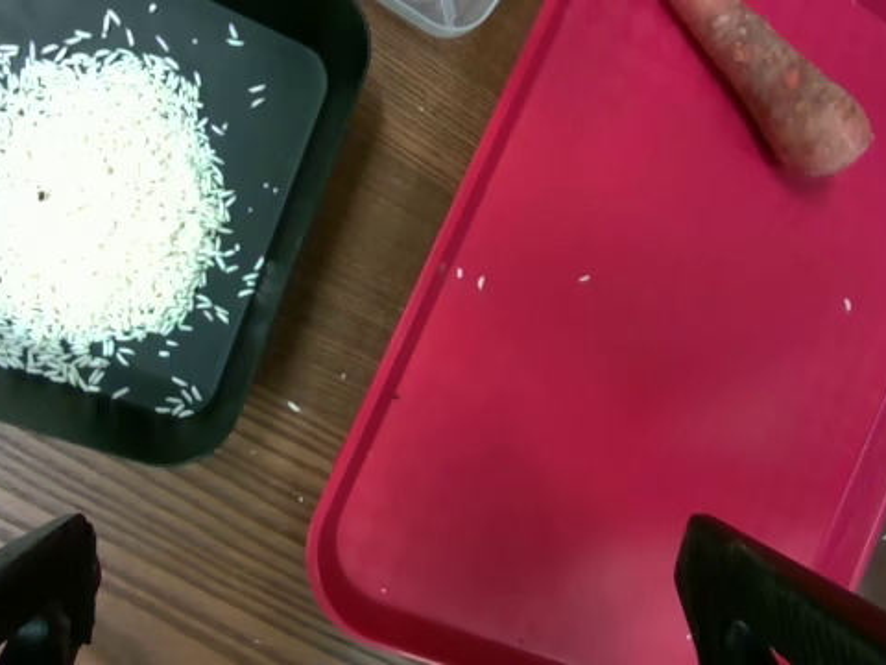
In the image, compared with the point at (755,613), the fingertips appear higher.
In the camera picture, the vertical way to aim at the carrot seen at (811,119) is up.
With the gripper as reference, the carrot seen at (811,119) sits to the right.
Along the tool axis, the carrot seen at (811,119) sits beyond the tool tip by 9.0 in.
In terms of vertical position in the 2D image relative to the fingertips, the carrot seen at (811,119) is further up.
